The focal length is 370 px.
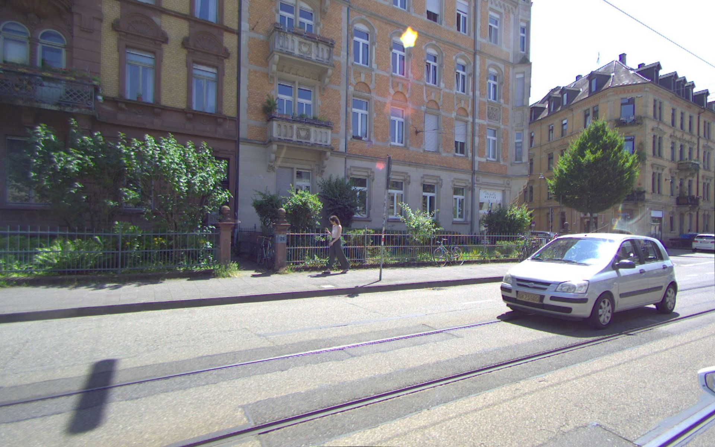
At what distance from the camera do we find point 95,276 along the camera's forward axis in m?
8.63

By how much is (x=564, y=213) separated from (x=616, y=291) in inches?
1654

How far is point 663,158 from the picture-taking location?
38390mm

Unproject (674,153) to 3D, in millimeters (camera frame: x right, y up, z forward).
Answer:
(34861, 7722, 40602)

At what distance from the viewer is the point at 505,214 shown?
20.1 m

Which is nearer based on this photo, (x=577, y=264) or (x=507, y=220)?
(x=577, y=264)

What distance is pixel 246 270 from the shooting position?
10.3 m

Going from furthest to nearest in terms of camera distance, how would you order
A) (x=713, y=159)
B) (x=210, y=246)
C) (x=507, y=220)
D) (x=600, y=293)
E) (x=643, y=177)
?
(x=713, y=159) → (x=643, y=177) → (x=507, y=220) → (x=210, y=246) → (x=600, y=293)

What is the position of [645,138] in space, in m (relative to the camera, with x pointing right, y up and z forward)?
(28.35, 8.38, 36.38)

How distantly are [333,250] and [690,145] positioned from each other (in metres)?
50.7

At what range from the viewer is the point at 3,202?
40.6 feet

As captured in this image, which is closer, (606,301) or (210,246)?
(606,301)

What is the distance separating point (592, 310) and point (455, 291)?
3255 mm

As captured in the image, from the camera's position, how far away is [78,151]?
9.74 m

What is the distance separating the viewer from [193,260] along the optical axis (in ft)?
33.4

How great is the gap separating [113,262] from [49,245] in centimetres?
133

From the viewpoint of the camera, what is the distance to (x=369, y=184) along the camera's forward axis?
65.4ft

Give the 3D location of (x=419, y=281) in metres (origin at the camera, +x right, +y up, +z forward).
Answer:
(1.72, -1.52, 10.56)

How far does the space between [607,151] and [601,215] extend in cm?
1590

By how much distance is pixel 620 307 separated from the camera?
6.19 meters

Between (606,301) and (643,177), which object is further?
(643,177)

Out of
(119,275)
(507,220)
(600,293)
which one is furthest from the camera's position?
(507,220)

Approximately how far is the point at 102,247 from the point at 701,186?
5898 centimetres
